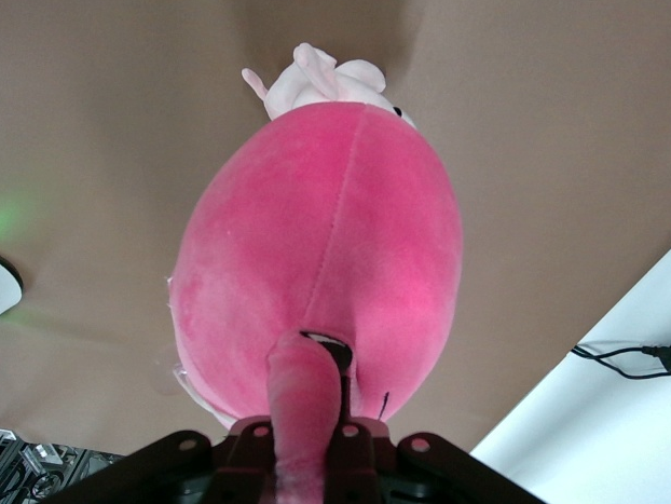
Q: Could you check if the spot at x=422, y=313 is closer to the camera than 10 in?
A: yes
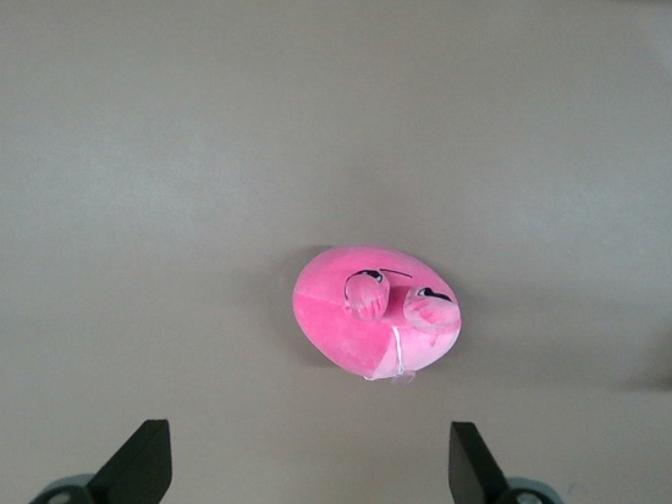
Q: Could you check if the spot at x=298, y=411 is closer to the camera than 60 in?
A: yes
